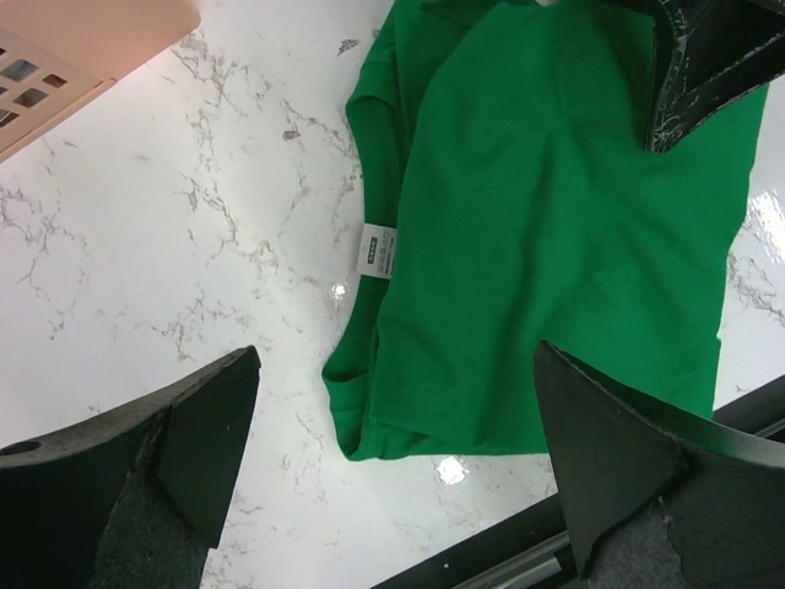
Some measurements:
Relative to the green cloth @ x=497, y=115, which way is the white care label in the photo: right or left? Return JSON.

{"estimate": "left"}

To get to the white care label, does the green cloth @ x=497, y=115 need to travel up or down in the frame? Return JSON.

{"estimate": "down"}

